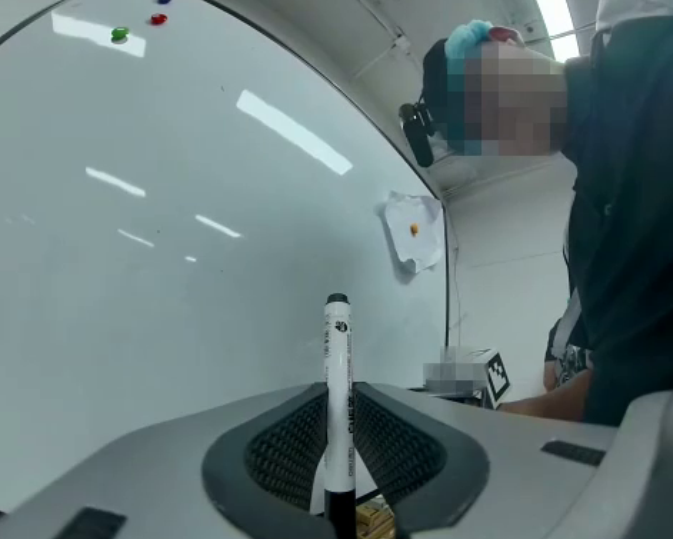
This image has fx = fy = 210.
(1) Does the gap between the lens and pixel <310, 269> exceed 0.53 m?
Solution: No.
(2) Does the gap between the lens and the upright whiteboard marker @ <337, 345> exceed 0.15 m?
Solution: No.
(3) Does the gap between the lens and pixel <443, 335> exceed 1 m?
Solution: No.
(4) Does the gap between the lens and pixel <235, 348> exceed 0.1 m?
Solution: Yes.
